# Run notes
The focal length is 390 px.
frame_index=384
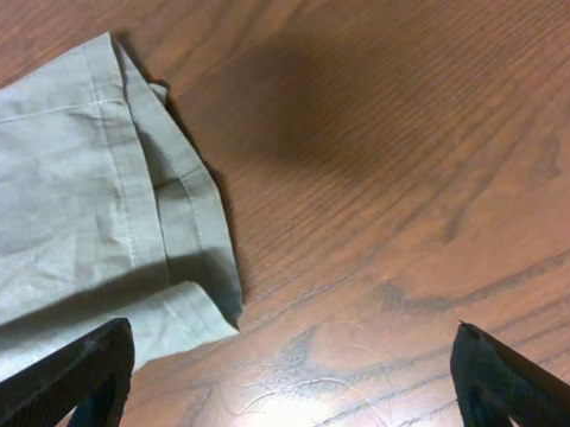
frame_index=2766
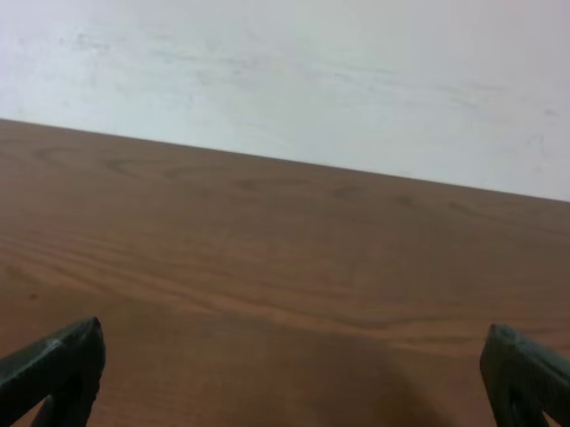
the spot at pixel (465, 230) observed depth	479 millimetres
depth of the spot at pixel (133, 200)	474 millimetres
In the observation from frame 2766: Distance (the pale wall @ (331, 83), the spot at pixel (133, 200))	309 millimetres
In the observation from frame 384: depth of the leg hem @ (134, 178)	266 millimetres
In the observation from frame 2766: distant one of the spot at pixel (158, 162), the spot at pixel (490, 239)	The spot at pixel (158, 162)
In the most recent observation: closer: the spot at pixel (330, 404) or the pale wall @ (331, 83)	The spot at pixel (330, 404)
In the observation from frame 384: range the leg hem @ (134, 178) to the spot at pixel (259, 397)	166 millimetres
